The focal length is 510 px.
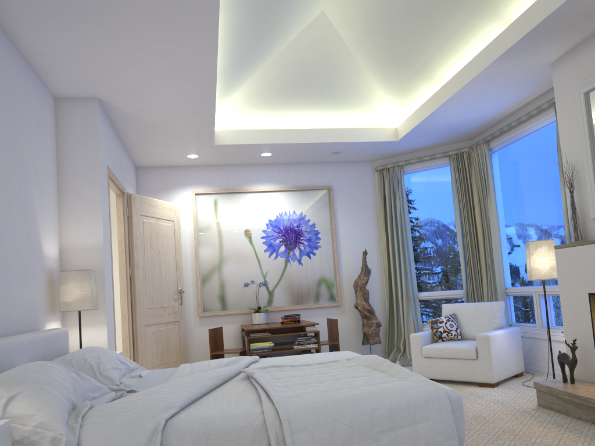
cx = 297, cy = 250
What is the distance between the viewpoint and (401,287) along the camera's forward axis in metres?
6.13

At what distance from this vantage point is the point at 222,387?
7.79 ft

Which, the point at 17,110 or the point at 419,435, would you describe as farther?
the point at 17,110

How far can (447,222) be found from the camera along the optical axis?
19.7 ft

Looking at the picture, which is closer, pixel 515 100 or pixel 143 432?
pixel 143 432

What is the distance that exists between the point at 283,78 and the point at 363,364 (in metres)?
3.43

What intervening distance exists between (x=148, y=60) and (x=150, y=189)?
276 centimetres

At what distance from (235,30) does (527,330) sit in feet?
12.4

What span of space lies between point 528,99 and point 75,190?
3.90 m

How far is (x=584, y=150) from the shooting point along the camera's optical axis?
3.55 m

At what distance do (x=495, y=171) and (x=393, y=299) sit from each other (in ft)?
6.14

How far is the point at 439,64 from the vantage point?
4486mm

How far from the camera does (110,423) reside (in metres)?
1.77

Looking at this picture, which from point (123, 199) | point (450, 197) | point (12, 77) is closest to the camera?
point (12, 77)

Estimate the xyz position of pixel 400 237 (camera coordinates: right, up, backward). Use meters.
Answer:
(1.23, 0.15, -6.15)

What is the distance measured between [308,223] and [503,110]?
2.49m

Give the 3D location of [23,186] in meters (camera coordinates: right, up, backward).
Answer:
(-1.62, 0.38, -3.05)

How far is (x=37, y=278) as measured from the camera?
3202 millimetres

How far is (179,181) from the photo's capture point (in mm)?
6022

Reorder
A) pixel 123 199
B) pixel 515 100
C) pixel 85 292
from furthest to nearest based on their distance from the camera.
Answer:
pixel 123 199 → pixel 515 100 → pixel 85 292

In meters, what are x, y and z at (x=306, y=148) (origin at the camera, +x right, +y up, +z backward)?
(0.10, 1.13, -5.67)

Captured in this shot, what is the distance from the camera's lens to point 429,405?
1.93 metres
